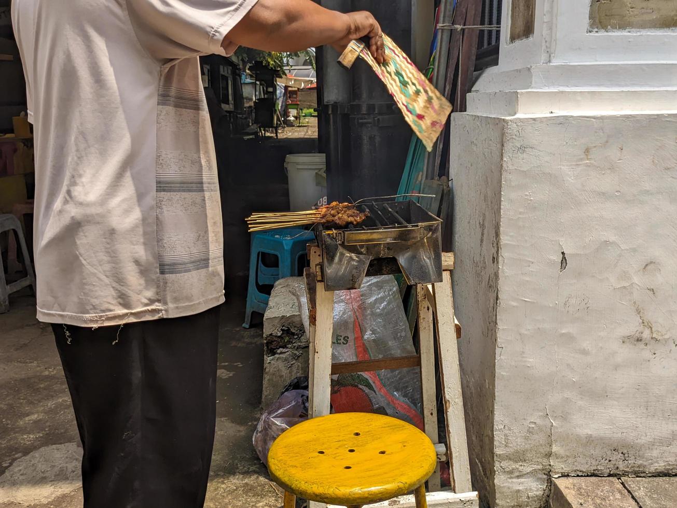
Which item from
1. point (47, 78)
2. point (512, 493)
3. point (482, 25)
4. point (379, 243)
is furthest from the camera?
point (482, 25)

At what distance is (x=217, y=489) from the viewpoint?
3.30 m

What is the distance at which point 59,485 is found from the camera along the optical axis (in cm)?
338

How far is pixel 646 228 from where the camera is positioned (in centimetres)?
256

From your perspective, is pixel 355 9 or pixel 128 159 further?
pixel 355 9

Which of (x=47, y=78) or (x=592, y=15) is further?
(x=592, y=15)

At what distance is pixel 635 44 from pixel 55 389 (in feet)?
13.9

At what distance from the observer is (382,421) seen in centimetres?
236

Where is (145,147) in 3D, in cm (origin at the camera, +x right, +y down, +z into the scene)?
(-58, -32, 185)

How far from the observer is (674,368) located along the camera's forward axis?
106 inches

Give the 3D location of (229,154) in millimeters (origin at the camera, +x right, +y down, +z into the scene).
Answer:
(-2626, -2396, 14883)

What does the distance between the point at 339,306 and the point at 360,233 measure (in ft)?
4.96

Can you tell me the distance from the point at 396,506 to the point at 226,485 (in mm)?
1212

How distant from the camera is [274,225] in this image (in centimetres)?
273

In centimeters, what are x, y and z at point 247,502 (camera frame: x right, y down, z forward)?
(-47, 128, 320)

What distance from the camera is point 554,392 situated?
8.96ft

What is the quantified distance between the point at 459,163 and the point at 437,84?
0.91 m

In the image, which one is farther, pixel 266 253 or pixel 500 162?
pixel 266 253

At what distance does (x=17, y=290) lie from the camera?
21.1ft

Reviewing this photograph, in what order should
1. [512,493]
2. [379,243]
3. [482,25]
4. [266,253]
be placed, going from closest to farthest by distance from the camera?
[379,243], [512,493], [482,25], [266,253]

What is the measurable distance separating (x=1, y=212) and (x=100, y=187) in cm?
635

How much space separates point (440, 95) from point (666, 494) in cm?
198

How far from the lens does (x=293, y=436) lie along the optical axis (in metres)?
2.28
